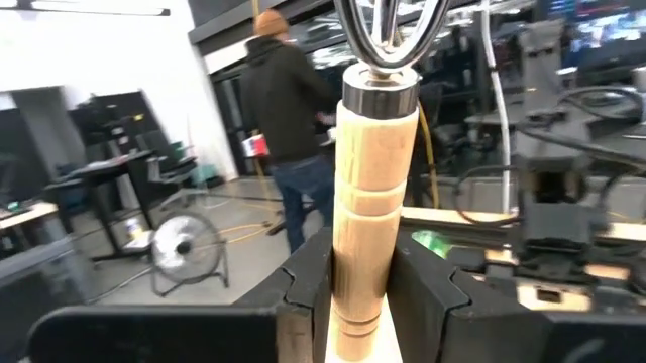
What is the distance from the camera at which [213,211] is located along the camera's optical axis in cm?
415.9

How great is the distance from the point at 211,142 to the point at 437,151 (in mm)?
3537

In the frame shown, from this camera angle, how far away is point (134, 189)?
347.5 centimetres

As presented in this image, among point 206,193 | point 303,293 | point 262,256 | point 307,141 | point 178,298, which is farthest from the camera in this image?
point 206,193

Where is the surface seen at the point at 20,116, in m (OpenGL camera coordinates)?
(-2.882, 0.645, -3.052)

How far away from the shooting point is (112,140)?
3236 millimetres

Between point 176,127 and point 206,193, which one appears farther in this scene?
point 206,193

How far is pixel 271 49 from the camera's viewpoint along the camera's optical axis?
5.004 feet

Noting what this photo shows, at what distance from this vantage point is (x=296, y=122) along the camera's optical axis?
160.9 centimetres

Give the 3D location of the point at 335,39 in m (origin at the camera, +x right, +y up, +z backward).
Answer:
(0.113, 1.709, -3.836)

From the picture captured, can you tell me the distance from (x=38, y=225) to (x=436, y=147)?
3010mm

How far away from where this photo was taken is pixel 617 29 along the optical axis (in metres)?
1.05

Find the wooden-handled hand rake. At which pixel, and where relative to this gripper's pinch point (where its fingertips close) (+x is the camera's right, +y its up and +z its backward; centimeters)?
[375, 192], offset (0.2, 1.7, 3.1)

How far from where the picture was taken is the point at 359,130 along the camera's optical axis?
7.2 cm

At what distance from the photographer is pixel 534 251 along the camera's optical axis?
313 millimetres

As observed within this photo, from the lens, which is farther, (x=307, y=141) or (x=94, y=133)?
(x=94, y=133)

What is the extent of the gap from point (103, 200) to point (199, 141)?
1.75 metres
